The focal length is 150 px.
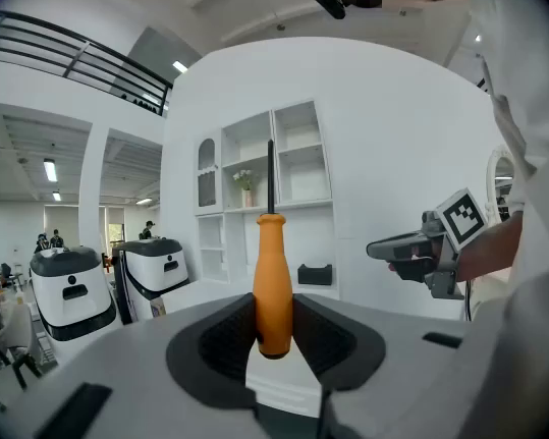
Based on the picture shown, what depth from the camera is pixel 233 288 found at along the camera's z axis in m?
0.92

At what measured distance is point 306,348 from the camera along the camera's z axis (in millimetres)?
85

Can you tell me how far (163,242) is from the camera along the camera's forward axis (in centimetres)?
117.9

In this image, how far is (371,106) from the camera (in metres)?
0.84

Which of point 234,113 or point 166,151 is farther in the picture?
point 166,151

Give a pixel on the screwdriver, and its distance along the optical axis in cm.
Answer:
(273,279), 10.3 cm

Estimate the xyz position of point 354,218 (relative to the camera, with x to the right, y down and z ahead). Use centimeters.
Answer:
(51.6, -0.7, 92.5)

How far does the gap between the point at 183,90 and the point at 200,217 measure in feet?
6.74

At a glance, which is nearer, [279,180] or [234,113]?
[279,180]

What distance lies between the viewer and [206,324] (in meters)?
0.06

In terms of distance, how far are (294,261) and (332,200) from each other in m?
0.54

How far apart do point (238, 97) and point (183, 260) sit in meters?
1.68

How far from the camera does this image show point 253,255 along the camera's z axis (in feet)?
3.96

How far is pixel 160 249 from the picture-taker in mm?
1119

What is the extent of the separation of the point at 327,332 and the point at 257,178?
114.1 centimetres

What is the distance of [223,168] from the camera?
1.02 m

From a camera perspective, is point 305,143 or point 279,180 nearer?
point 279,180

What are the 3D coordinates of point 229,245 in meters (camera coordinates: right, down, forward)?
(-0.313, 0.185, 1.038)
